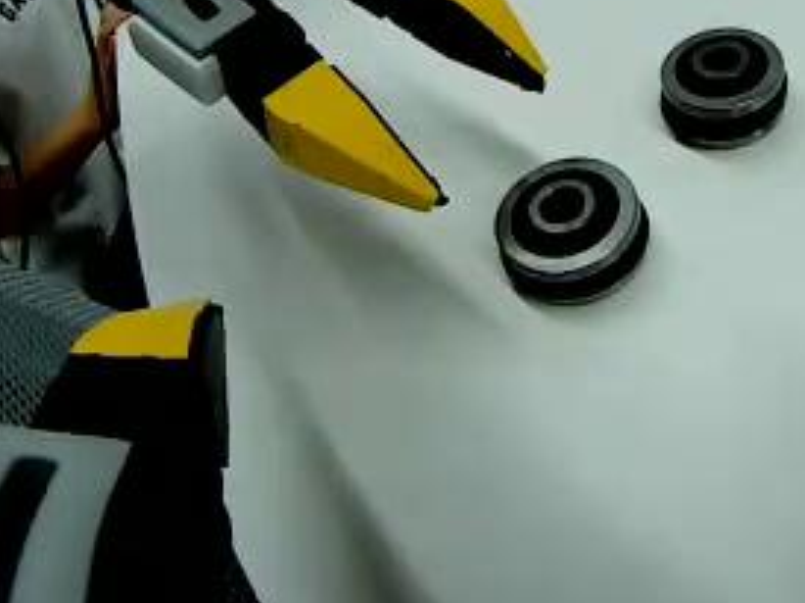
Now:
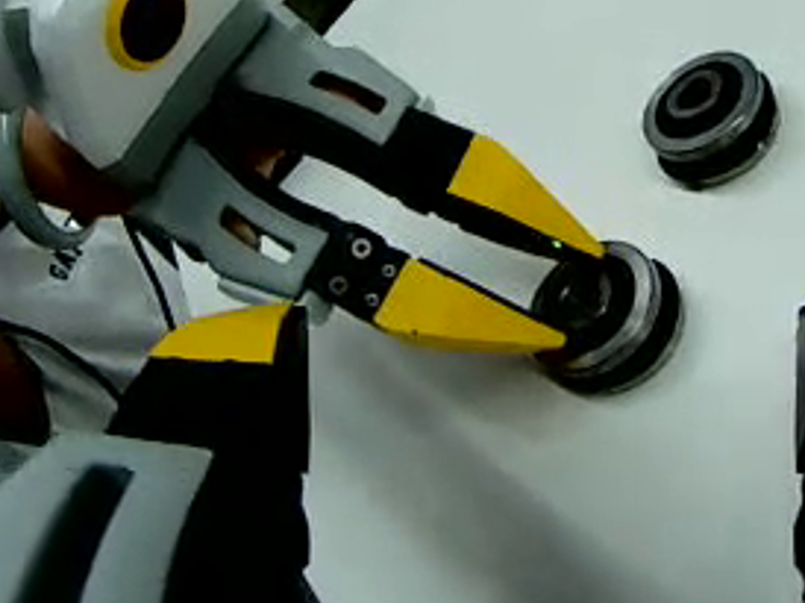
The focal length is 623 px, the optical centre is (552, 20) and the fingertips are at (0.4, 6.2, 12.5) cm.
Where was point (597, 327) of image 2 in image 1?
[570, 238]
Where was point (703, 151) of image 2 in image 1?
[711, 113]
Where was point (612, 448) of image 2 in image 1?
[545, 358]
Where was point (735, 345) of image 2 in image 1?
[696, 302]
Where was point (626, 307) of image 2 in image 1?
[603, 229]
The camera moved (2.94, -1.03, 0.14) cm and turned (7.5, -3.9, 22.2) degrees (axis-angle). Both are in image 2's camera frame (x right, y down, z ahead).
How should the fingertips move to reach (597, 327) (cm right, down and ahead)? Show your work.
In image 1: (570, 238)
Lens distortion: large, but it mostly cancels out here
Corrected for the turn = (570, 238) rotated by (-7.5, 3.9, -22.2) degrees = (717, 301)
Parallax in x = 717 - 597 = 120 px
Pixels from centre = 717 - 552 = 165 px
Depth = (focal length * move right - pixels from centre * move ahead) / parallax = (623 * 2.94 - 165 * 0.14) / 120 = (1831.62 - 23.1) / 120 = 1808.52 / 120 = 15.1 cm
Right of the camera ≈ 1.2 cm
Down from the camera ≈ 8.2 cm
Offset = (right, down, depth) - fingertips = (1.2, 8.2, 15.1) - (0.4, 6.2, 12.5) = (0.8, 2.0, 2.6) cm
Between the fingers? no
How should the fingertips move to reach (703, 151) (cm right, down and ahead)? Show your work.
In image 1: (711, 113)
Lens distortion: small
Corrected for the turn = (711, 113) rotated by (-7.5, 3.9, -22.2) degrees = (801, 120)
Parallax in x = 801 - 703 = 98 px
Pixels from centre = 801 - 552 = 249 px
Depth = (focal length * move right - pixels from centre * move ahead) / parallax = (623 * 2.94 - 249 * 0.14) / 98 = (1831.62 - 34.86) / 98 = 1796.76 / 98 = 18.3 cm
Right of the camera ≈ 4.6 cm
Down from the camera ≈ 4.0 cm
Offset = (right, down, depth) - fingertips = (4.6, 4.0, 18.3) - (0.4, 6.2, 12.5) = (4.2, -2.2, 5.8) cm
Between the fingers? no
